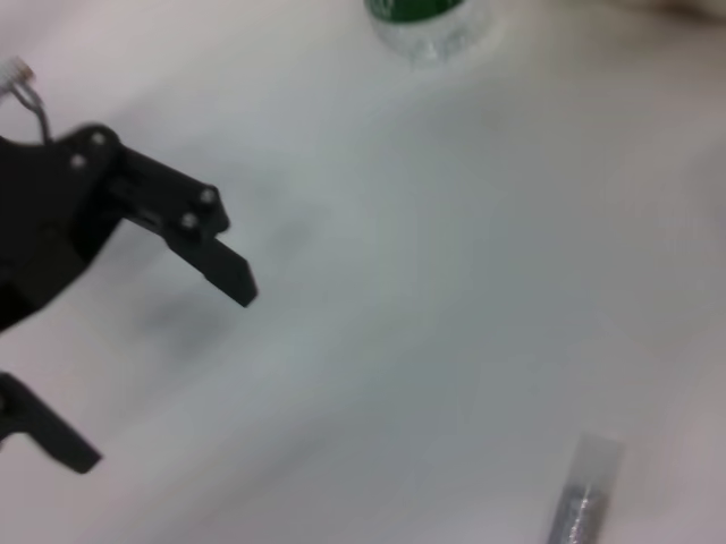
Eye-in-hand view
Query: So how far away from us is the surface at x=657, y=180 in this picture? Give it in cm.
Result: 28.0cm, roughly.
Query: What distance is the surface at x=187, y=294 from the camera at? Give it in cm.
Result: Roughly 32.4cm from the viewpoint.
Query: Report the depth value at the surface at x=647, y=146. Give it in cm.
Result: Maybe 28.8cm.
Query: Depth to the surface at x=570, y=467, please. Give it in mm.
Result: I'd estimate 242mm.
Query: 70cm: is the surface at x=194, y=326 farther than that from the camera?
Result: no
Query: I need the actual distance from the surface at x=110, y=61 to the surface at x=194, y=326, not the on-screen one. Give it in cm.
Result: Around 19.9cm.
